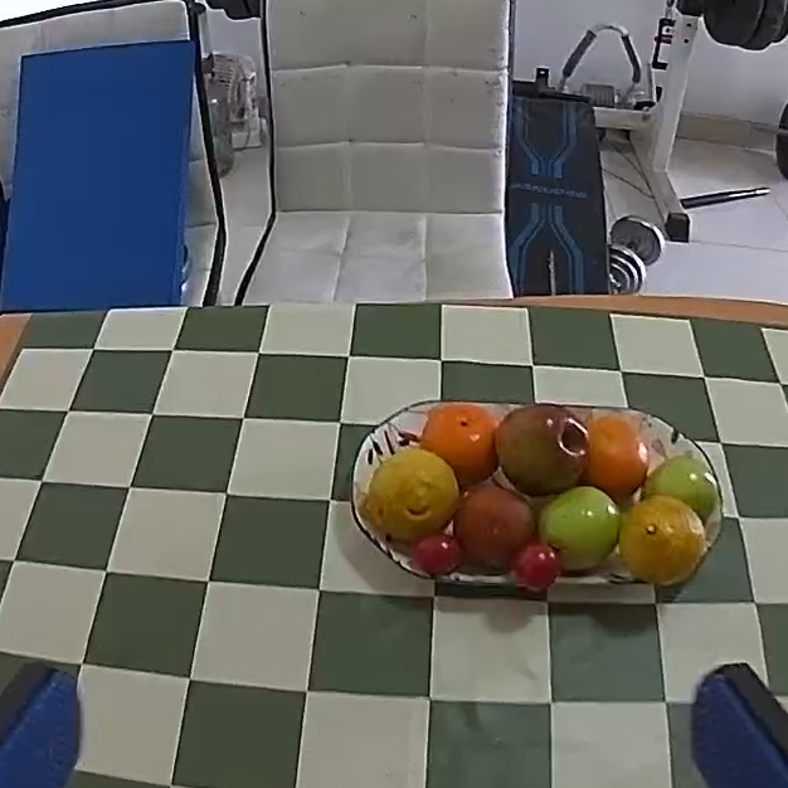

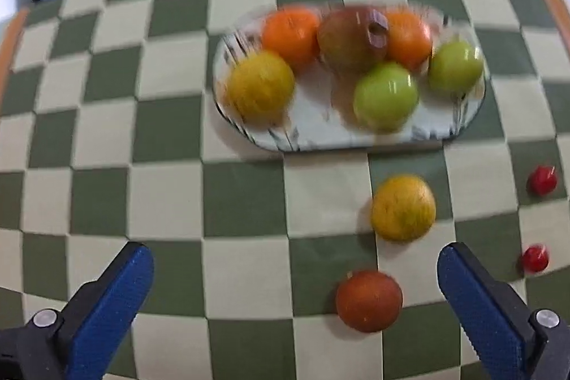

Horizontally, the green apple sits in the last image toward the right.
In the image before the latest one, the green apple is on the right.
